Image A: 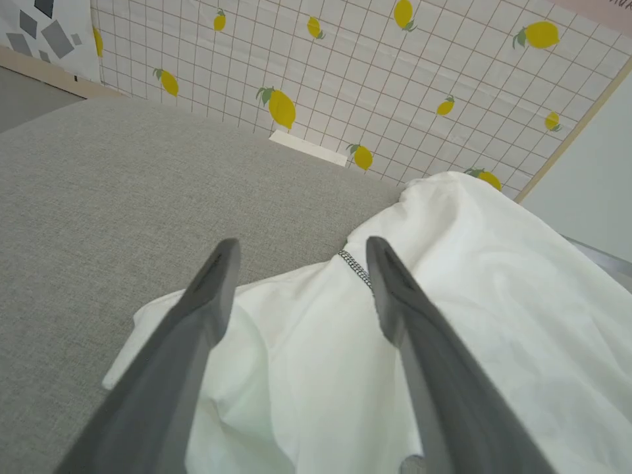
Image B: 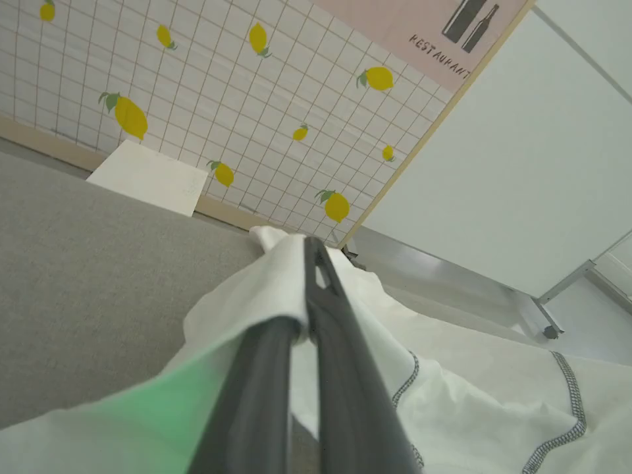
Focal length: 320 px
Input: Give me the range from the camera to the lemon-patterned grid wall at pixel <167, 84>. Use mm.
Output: The lemon-patterned grid wall at pixel <167, 84> appears at a camera distance of 710 millimeters.
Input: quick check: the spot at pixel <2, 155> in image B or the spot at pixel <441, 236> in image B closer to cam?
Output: Of the spot at pixel <2, 155> in image B and the spot at pixel <441, 236> in image B, the shallower in depth is the spot at pixel <2, 155> in image B.
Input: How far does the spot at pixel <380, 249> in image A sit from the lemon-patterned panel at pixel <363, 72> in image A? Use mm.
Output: As the crow flies, the lemon-patterned panel at pixel <363, 72> in image A to the spot at pixel <380, 249> in image A is 799 millimeters.
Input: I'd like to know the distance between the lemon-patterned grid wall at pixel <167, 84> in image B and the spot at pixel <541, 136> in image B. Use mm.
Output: In the real scene, the lemon-patterned grid wall at pixel <167, 84> in image B and the spot at pixel <541, 136> in image B are separated by 1171 millimeters, point to point.
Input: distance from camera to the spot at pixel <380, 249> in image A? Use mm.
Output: Seen from the camera, the spot at pixel <380, 249> in image A lies at a depth of 104 millimeters.
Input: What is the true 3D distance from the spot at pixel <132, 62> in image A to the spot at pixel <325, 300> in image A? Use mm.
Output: The vector from the spot at pixel <132, 62> in image A to the spot at pixel <325, 300> in image A has a length of 1010 millimeters.
